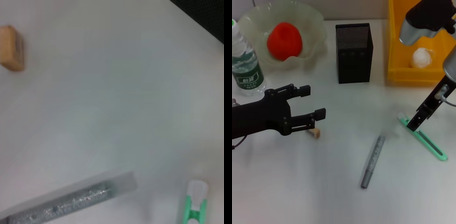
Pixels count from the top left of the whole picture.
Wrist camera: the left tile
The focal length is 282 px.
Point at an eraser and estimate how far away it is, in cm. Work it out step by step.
Position in the image: (12, 48)
Edges: (11, 26), (11, 70)
Size in the image = 70 − 26 = 44 px
Real size ≈ 3.6 cm
Distance from the camera = focal length × real size ÷ size in the image = 282 × 3.6 ÷ 44 = 23.1 cm
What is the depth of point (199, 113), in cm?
22.6
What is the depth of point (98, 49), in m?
0.243
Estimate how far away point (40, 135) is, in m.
0.233
